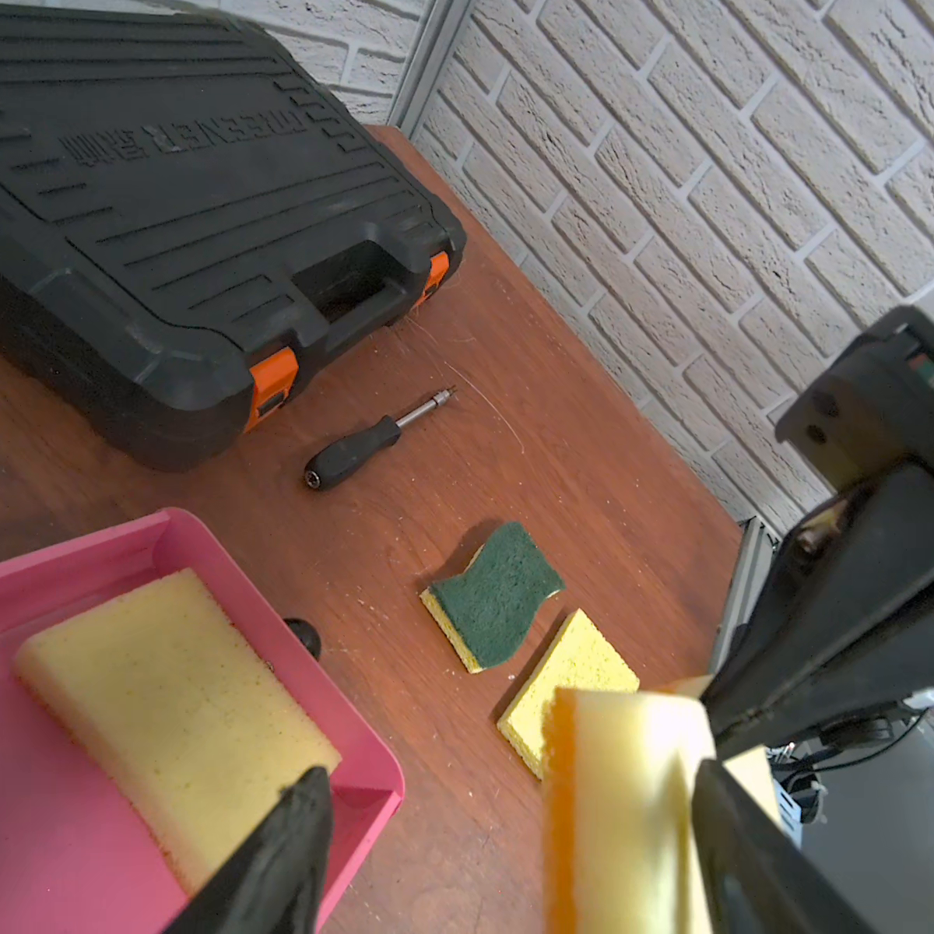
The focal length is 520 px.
How much distance separates the camera from the black tool case?
30.2 centimetres
What's the actual width across the green-topped sponge @ column 485, row 605?
6.3 centimetres
From the green-topped sponge @ column 485, row 605, how far is the black tool case @ column 111, row 177?
33.3 centimetres
